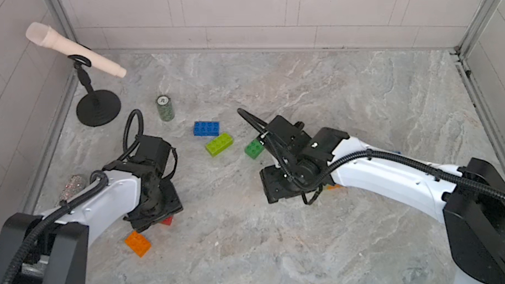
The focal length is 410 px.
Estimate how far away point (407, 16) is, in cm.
115.6
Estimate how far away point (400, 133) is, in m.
1.03
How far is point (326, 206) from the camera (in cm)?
90.6
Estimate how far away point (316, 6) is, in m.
1.14
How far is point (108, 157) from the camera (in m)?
0.98
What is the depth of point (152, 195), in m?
0.69
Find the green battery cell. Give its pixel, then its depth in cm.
(164, 103), 101.1 cm
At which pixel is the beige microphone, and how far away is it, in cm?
(43, 34), 84.3 cm
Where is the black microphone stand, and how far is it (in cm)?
(98, 108), 105.7 cm
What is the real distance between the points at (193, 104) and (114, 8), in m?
0.35
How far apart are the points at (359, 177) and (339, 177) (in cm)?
3.6
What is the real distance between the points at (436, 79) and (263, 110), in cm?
50.1
